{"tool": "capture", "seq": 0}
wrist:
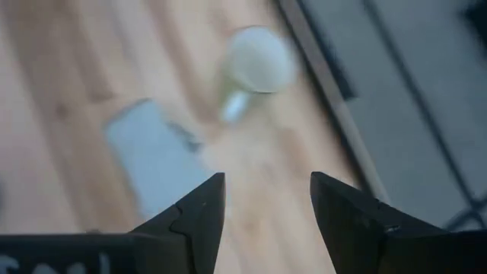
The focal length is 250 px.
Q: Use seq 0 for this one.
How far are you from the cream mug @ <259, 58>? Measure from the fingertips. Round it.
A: approx 24 cm
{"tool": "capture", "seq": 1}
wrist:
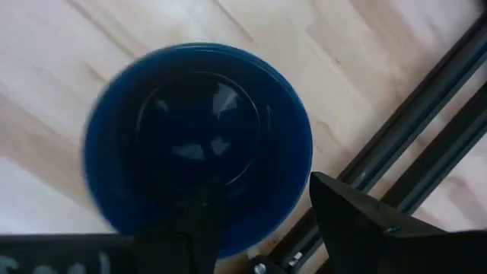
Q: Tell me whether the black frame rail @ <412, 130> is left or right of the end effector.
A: Right for the black frame rail @ <412, 130>.
